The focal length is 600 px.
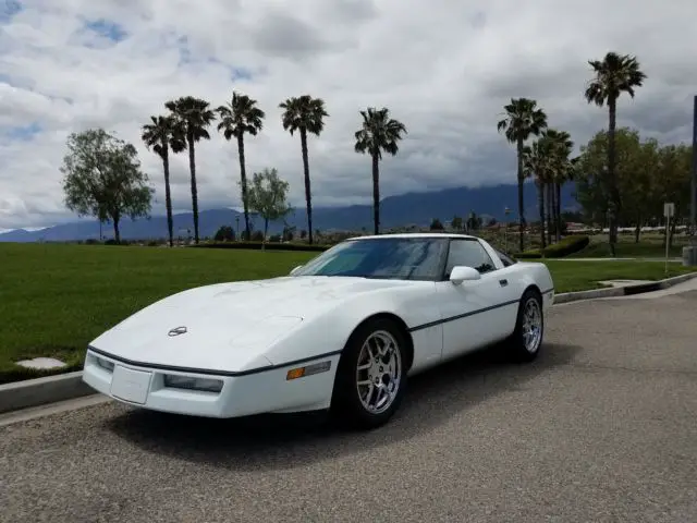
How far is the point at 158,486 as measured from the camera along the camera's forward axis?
10.2ft

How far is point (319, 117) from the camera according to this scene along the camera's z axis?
177ft

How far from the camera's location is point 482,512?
9.11ft

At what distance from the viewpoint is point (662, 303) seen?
1157 centimetres

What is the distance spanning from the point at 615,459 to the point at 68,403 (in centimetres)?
388

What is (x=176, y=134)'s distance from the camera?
56.8m

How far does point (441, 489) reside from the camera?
302 centimetres

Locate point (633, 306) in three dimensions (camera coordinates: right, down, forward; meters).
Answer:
(5.22, 0.83, 11.08)

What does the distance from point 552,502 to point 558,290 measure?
1079cm

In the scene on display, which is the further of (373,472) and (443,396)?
(443,396)

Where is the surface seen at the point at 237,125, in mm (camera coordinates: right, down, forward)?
(-10231, -12550, 55906)

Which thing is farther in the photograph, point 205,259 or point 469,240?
point 205,259

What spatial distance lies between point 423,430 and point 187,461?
1.49 metres

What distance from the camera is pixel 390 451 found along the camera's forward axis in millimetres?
3568

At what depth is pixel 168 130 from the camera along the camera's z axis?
2286 inches

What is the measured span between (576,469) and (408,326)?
144 cm

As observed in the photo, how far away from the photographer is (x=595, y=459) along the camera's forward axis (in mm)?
3426

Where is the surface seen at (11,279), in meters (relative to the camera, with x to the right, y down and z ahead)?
(-6.43, 0.34, 11.52)

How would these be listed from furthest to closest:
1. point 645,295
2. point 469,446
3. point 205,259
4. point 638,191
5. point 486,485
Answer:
point 638,191
point 205,259
point 645,295
point 469,446
point 486,485

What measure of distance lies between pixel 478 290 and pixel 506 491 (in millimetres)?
2382

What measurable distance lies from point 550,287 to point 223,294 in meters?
3.83

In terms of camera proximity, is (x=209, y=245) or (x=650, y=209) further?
(x=650, y=209)

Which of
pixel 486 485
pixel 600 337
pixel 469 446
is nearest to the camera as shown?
pixel 486 485
